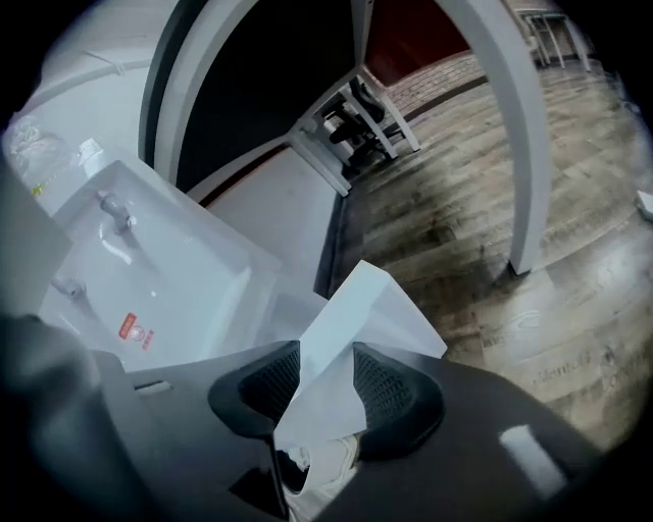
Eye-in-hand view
Depth of the surface at <205, 191> from the viewer, in centimeters? Leave out the unit.
Answer: 43.3
What is the direct line distance between the surface at <214, 181> and the surface at <398, 221>, in centimeters? Leave out the unit.
Answer: 76.3
Identify the one closer to the camera: the surface at <441, 324> or the surface at <294, 273>.
Answer: surface at <441, 324>
For this image, determine the depth of the surface at <236, 213>. (in centimeters) Leave out the unit.
Answer: 53.6
Estimate the camera's range to the surface at <284, 258>. (in centimeters) Leave out the unit.
Answer: 62.8
Say the depth of the surface at <214, 181>. (in centimeters) Leave out the unit.
Answer: 46.3
Give me the range from the camera to the surface at <398, 221>. (in centimeters) Leave out the unit.
Answer: 63.6
